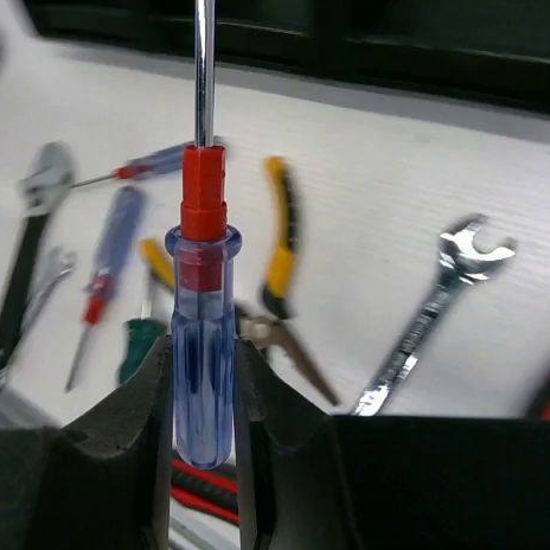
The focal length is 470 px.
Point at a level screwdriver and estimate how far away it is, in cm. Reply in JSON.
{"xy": [125, 213], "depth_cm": 32.6}
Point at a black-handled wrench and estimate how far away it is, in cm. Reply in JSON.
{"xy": [45, 187], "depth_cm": 36.7}
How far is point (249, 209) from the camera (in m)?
0.294
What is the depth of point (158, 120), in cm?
32.9
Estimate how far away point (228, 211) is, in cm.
30.1
